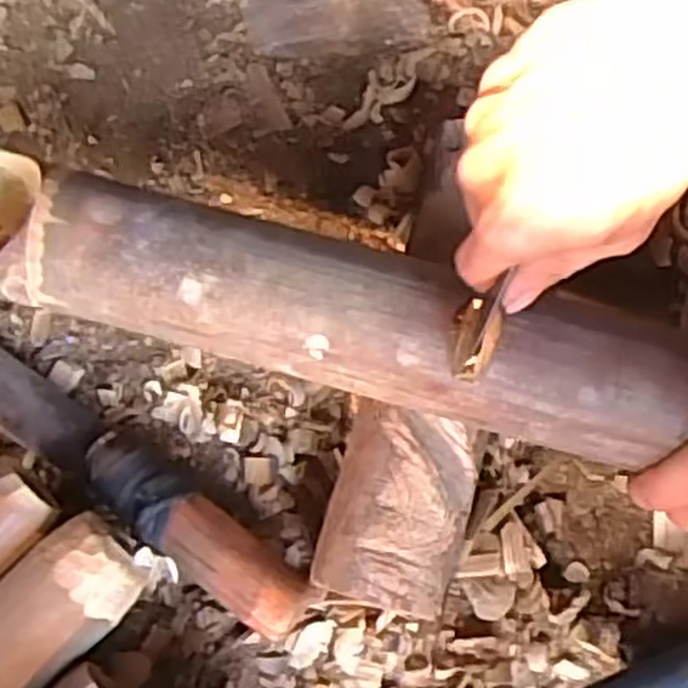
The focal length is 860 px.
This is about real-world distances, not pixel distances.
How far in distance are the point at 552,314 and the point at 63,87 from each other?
337 millimetres

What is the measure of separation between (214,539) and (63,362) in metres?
0.142

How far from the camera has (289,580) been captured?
43.1 cm

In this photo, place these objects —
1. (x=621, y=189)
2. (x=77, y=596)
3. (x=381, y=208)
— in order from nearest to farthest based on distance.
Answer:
(x=621, y=189)
(x=77, y=596)
(x=381, y=208)

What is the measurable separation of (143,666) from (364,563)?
0.133m

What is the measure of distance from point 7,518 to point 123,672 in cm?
10.2

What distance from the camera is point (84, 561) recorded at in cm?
40.0

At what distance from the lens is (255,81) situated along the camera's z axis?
0.531 metres

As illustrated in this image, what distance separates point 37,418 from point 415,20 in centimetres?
34.2

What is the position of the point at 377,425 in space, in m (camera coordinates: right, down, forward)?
(0.017, 0.041, 0.437)

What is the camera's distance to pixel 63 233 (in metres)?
0.388

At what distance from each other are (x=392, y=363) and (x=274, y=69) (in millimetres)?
244

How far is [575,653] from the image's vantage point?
463 millimetres

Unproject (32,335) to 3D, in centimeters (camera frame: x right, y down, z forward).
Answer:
(-18.2, -0.5, 49.3)

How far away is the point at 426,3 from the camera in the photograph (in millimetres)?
563

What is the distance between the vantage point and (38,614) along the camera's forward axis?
0.390 meters

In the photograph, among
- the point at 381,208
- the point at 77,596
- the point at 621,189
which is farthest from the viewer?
the point at 381,208

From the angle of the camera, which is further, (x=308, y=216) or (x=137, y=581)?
(x=308, y=216)

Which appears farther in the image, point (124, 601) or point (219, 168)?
point (219, 168)

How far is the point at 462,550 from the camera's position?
464 mm

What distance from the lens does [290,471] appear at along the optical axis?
1.570 feet

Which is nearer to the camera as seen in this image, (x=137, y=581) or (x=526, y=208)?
(x=526, y=208)

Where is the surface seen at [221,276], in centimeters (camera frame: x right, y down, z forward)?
(-5.6, -3.1, 38.8)
